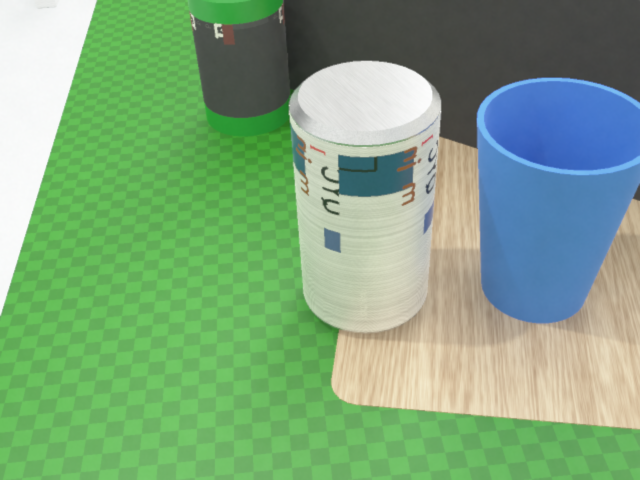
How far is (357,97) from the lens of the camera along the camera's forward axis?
1.080 ft

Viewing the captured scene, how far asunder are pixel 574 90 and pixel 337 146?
13.4 centimetres

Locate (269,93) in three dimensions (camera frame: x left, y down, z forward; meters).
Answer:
(0.034, -0.098, 0.514)

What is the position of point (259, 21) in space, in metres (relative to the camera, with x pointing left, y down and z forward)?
(0.038, -0.137, 0.479)

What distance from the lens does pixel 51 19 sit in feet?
8.420

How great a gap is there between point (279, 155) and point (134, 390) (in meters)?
0.202

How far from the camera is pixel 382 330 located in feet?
1.261

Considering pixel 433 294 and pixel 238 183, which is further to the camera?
pixel 238 183

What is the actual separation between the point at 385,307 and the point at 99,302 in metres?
0.157

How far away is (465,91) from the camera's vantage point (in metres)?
0.486

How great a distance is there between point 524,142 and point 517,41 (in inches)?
3.49

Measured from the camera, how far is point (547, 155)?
39.2 centimetres

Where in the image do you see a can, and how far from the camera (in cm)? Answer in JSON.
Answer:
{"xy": [365, 192], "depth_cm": 32.5}

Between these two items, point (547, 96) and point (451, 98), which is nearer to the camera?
point (547, 96)

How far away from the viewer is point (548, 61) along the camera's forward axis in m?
0.441

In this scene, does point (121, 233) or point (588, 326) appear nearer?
point (588, 326)

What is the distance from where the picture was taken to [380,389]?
1.192ft

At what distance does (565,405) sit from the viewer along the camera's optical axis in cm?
35.2
